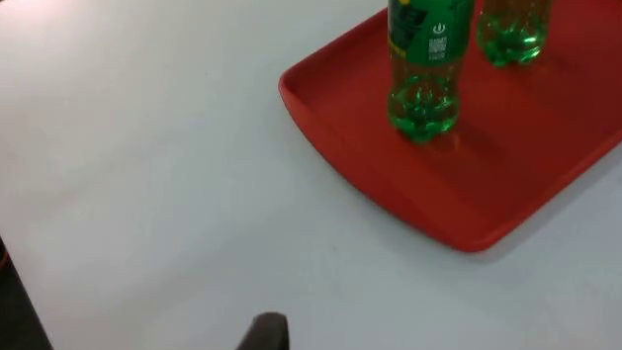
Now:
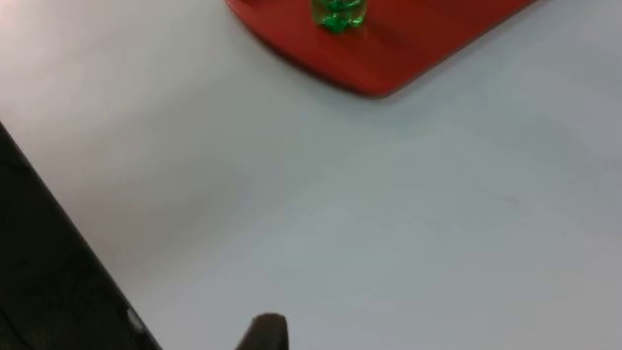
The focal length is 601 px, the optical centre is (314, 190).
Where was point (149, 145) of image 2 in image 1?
[189, 324]
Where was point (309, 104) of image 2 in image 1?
[386, 259]
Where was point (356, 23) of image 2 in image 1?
[445, 128]
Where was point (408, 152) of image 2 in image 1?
[522, 349]
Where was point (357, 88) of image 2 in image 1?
[449, 241]
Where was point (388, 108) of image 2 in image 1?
[490, 269]
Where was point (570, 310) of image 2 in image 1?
out of view
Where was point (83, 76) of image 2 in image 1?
[113, 211]
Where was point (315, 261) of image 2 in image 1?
out of view
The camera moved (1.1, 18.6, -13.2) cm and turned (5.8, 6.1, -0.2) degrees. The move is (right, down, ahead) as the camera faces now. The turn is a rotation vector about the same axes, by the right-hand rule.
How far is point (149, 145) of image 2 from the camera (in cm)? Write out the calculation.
In image 1: (189, 324)
Lens distortion: small
Without the rotation = (189, 324) rotated by (-5.8, -6.1, 0.2) degrees = (115, 394)
Parallax in y = 394 − 145 = 249 px
Pixels from centre = 394 − 190 = 204 px
Depth = (focal length × move down − pixels from centre × move ahead) / parallax = (601 × 18.6 − 204 × (-13.2)) / 249 = (11178.6 − (-2692.8)) / 249 = 13871.4 / 249 = 55.7 cm
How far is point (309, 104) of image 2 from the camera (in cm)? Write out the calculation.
In image 1: (386, 259)
Lens distortion: small
Without the rotation = (386, 259) rotated by (-5.8, -6.1, 0.2) degrees = (322, 321)
Parallax in y = 321 − 104 = 217 px
Pixels from centre = 321 − 190 = 131 px
Depth = (focal length × move down − pixels from centre × move ahead) / parallax = (601 × 18.6 − 131 × (-13.2)) / 217 = (11178.6 − (-1729.2)) / 217 = 12907.8 / 217 = 59.5 cm
